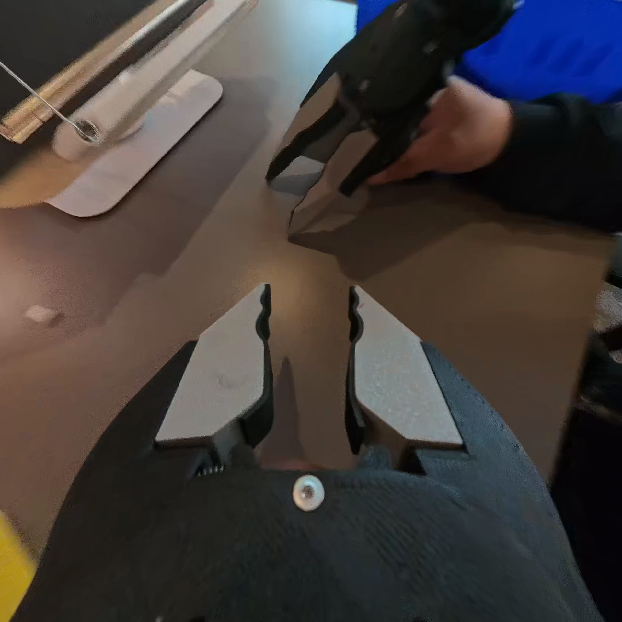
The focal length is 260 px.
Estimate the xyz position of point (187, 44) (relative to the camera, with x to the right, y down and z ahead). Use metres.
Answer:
(-0.089, -0.192, 0.188)

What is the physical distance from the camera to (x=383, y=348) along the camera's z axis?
0.295ft

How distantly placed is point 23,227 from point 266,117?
263 millimetres

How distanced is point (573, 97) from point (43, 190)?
1.280 feet

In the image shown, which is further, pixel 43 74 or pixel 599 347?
pixel 599 347

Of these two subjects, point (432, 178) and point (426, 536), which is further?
point (432, 178)

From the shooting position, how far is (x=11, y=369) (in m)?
0.197

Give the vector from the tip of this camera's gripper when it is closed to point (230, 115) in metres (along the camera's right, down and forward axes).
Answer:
(-0.090, -0.206, 0.143)

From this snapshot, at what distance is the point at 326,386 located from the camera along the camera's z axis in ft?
0.659

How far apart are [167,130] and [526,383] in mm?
415

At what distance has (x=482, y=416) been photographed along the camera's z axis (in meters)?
0.068

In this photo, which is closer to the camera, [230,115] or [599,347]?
[230,115]

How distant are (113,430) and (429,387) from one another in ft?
0.277

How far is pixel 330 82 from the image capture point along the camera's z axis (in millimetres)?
202

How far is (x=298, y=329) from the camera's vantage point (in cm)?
21.5

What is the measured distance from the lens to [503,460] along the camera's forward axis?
0.059m

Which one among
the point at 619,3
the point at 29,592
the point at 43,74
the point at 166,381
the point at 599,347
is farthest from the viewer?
the point at 599,347

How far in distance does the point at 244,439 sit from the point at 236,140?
312 mm

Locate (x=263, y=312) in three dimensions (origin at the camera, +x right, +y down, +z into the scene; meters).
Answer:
(-0.019, 0.001, 0.108)

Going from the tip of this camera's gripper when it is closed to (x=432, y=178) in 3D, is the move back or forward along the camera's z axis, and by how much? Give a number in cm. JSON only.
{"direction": "forward", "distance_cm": 12.2}

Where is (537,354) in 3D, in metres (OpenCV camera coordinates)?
(0.186, 0.036, 0.214)

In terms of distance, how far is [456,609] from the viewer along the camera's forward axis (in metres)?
0.038

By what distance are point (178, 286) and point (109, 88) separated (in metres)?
0.132

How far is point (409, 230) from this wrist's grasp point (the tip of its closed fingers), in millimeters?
151

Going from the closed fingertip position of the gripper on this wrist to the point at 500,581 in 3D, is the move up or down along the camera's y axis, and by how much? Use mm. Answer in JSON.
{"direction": "down", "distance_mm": 56}

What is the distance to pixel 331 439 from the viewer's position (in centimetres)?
18.9

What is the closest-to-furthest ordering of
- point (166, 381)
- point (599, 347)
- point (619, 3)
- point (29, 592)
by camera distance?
point (29, 592) → point (166, 381) → point (619, 3) → point (599, 347)
